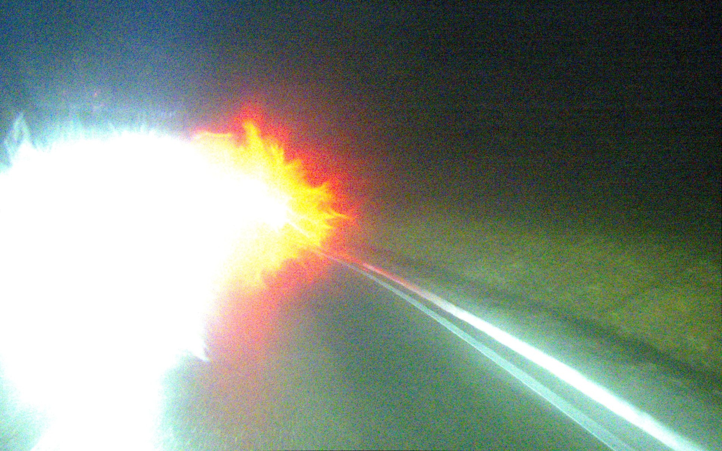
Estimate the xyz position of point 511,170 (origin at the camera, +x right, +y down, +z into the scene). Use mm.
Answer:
(3908, -1273, 32866)

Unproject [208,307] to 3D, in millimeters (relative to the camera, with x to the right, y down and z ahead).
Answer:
(-2004, 1150, 17254)

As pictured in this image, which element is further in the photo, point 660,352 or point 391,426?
point 660,352

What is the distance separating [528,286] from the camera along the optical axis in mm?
19056

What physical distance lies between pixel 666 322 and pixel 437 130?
1281 inches

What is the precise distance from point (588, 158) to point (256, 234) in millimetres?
14110

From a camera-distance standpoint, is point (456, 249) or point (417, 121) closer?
point (456, 249)

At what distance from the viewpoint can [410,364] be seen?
1174cm

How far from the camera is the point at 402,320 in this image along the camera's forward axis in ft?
51.8

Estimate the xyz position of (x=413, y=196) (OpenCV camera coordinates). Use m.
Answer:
(1.80, -0.79, 42.10)

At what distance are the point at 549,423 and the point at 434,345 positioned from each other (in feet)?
14.3

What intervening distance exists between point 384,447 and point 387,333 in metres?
6.24

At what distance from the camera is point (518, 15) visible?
31.5 meters

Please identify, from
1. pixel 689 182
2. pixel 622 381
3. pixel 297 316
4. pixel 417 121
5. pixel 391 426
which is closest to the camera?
pixel 391 426

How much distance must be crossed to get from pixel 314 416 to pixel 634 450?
2.32 metres

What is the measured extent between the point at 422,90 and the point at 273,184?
1061 cm

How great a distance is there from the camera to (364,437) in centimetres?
844

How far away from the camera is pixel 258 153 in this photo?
128ft

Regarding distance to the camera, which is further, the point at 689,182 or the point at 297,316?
the point at 689,182

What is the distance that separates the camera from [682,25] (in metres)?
22.6

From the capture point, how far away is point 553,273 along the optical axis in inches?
752

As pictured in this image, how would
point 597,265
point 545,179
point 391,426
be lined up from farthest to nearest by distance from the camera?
point 545,179
point 597,265
point 391,426

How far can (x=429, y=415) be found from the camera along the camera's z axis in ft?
30.3
